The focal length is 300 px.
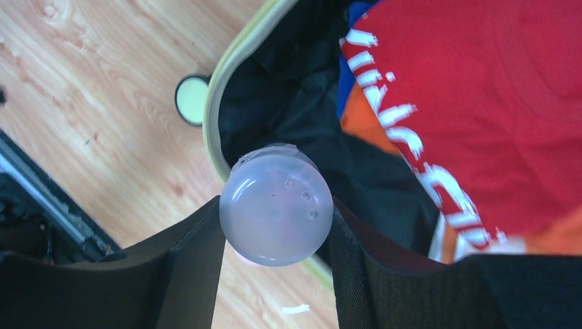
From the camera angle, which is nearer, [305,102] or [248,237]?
[248,237]

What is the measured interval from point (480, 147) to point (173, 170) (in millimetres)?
331

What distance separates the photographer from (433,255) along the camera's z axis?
11.66 inches

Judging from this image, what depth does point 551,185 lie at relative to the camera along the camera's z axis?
23.6 cm

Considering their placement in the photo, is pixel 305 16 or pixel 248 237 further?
pixel 305 16

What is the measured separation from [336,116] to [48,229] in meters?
0.40

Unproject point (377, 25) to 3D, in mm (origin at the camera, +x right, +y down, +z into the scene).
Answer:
(75, -115, 246)

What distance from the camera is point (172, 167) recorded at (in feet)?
1.22

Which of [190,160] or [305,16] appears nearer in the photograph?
[305,16]

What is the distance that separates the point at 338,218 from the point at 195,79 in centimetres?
24.2

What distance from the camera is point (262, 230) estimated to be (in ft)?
0.41

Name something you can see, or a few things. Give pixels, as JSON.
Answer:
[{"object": "clear plastic bottle", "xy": [276, 205]}]

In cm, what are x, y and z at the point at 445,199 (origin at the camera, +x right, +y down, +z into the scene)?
(13.5, 3.2, 25.2)

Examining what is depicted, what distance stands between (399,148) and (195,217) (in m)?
0.21

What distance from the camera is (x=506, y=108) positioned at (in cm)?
23.7

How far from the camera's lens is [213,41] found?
35.0 centimetres

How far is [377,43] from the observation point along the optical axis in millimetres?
249

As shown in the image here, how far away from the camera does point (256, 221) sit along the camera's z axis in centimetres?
12.4
